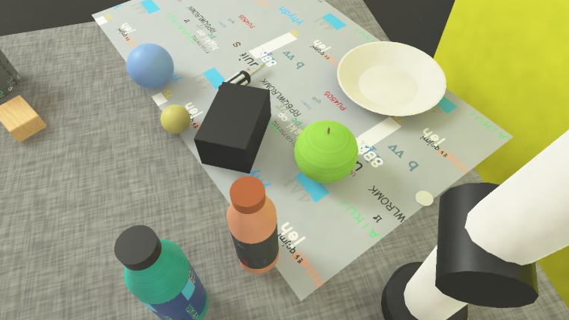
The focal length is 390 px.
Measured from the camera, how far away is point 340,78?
1.871 feet

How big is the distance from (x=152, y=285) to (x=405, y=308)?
23.3 cm

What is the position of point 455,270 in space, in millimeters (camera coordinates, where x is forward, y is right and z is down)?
(240, 106, 68)

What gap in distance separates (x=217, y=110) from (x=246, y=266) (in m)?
0.200

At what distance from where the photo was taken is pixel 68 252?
1.464 ft

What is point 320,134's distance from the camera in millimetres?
448

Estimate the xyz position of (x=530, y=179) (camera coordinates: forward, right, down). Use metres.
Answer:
(0.197, 0.125, 0.010)

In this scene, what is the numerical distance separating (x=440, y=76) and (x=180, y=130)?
384 mm

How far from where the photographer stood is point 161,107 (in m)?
0.572

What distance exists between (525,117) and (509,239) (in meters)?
0.661

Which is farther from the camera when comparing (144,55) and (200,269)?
(144,55)

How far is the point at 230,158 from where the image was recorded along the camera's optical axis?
1.586 ft

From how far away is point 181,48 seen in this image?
2.132 ft

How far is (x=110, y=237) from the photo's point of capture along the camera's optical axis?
1.494 ft

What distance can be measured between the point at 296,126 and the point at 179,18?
33.2cm

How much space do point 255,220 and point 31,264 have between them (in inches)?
11.25

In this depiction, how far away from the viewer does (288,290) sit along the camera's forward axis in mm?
418

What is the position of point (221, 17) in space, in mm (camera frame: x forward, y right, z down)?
(698, -115, -259)

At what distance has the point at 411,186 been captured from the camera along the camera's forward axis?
489 mm
